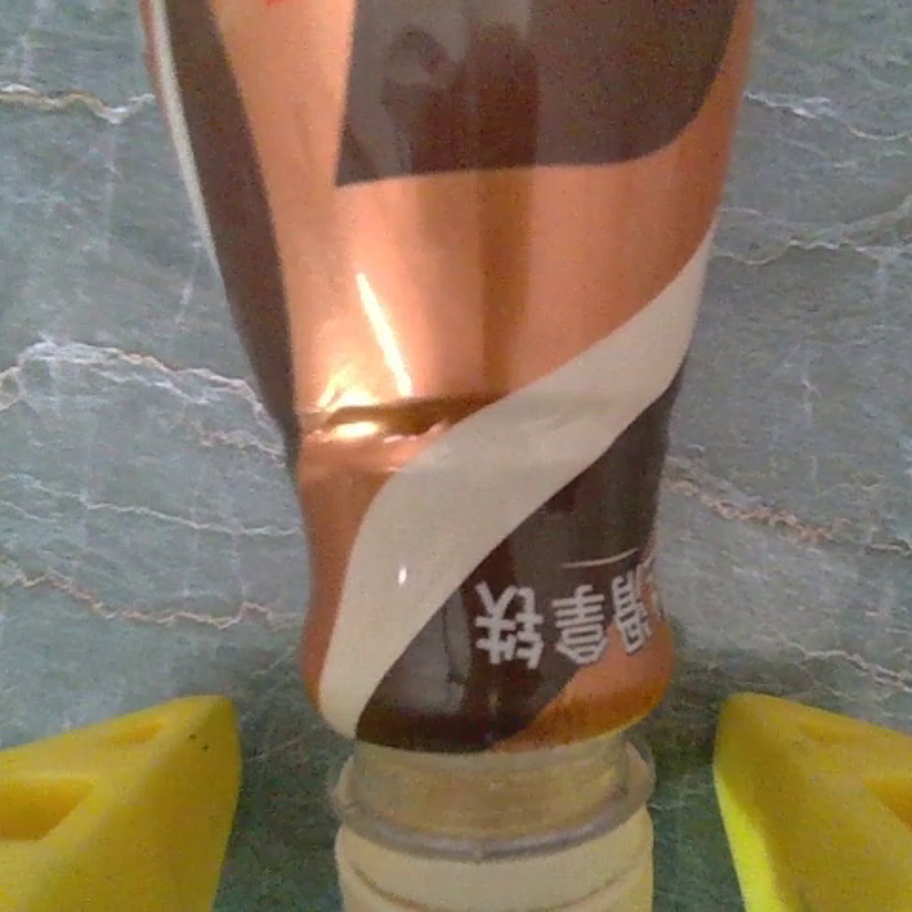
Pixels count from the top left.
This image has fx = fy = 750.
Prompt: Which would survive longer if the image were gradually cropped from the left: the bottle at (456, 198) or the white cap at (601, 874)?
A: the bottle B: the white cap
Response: B: the white cap

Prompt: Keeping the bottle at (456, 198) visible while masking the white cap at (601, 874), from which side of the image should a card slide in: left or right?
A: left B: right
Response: B: right

